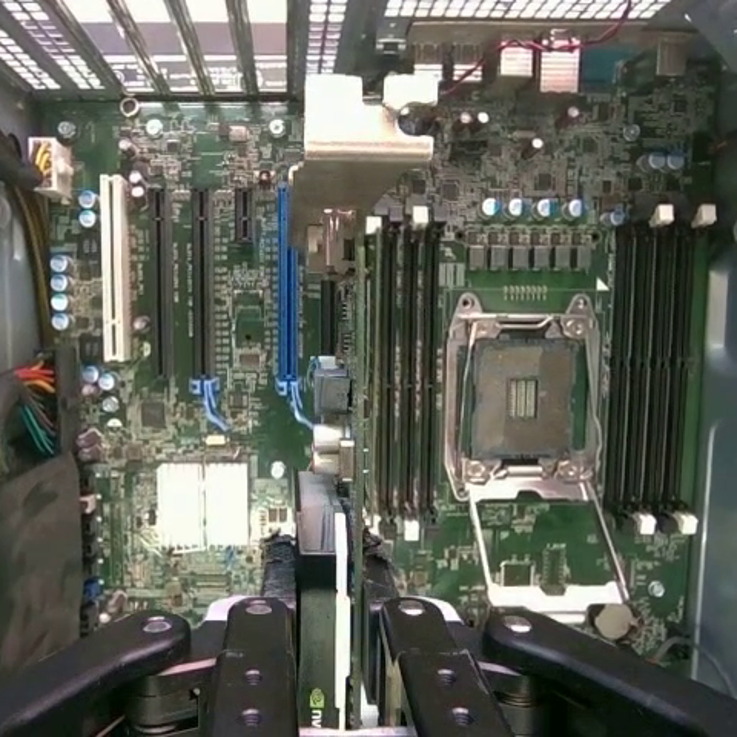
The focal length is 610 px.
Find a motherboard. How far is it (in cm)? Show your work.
Pixel: (513, 318)
Endpoints: (84, 371), (698, 357)
Span in the image = sqrt((698 - 84)^2 + (371 - 357)^2) = 614 px
Real span ≈ 30.2 cm
Depth = focal length * real span / span in the image = 610 * 30.2 / 614 = 30.0 cm
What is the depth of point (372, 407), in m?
0.293
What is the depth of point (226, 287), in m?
0.293
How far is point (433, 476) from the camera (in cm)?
30.0
